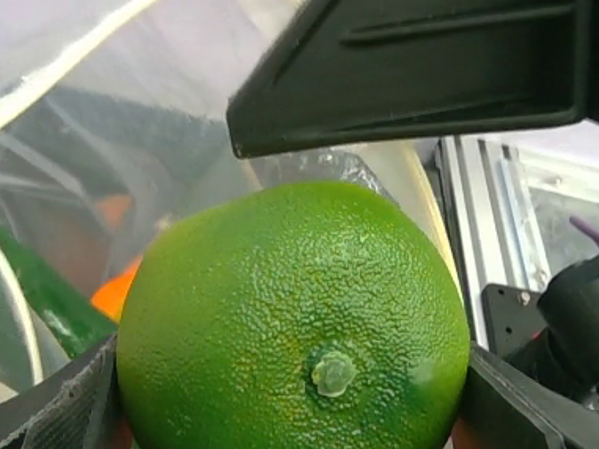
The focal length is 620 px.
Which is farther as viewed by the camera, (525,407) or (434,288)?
(434,288)

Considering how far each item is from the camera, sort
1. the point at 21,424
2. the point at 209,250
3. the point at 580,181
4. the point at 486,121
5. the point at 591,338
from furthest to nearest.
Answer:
the point at 580,181
the point at 591,338
the point at 486,121
the point at 209,250
the point at 21,424

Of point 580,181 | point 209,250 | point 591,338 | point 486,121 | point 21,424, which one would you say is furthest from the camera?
point 580,181

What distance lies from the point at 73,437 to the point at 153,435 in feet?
0.05

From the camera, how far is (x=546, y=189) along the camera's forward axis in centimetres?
66.5

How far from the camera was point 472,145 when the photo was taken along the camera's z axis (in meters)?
0.68

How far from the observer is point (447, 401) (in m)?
0.11

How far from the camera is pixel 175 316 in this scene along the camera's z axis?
0.11 meters

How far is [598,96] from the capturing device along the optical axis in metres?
0.13

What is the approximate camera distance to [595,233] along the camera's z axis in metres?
0.63

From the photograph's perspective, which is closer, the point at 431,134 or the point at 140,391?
the point at 140,391

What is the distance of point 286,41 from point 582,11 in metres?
0.06

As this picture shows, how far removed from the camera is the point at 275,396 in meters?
0.10

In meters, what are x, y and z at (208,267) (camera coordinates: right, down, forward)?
(-0.016, 0.008, 0.109)

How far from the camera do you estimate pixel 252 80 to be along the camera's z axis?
0.480ft

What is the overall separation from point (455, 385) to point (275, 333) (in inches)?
1.46

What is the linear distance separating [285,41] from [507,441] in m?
0.10

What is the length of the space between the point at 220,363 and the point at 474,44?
9.0 cm

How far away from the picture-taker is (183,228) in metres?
0.12

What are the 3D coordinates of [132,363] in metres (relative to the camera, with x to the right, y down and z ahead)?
(-0.030, 0.025, 0.110)

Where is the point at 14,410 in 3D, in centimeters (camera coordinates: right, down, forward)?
(-4.5, 2.9, 9.5)

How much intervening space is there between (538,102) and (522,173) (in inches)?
22.03

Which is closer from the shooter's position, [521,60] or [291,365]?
[291,365]
